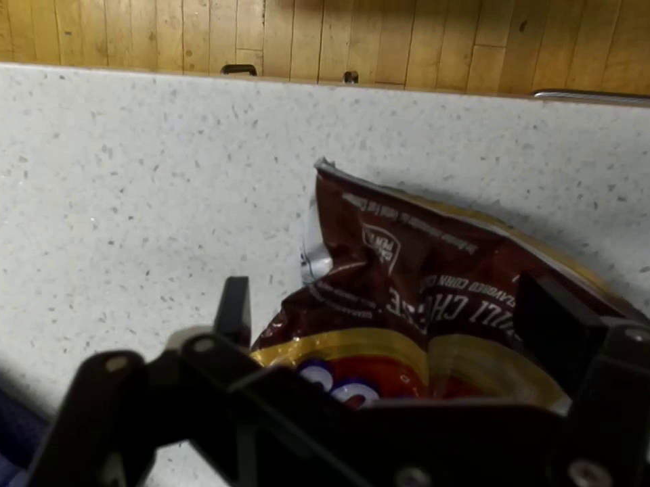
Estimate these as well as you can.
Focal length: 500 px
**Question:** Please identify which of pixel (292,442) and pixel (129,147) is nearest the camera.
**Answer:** pixel (292,442)

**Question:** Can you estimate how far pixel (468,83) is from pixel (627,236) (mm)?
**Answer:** 869

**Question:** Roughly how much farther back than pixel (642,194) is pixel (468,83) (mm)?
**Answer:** 801

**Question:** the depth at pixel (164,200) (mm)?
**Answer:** 200

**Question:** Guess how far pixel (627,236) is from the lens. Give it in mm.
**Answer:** 178

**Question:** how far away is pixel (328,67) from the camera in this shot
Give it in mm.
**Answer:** 1023

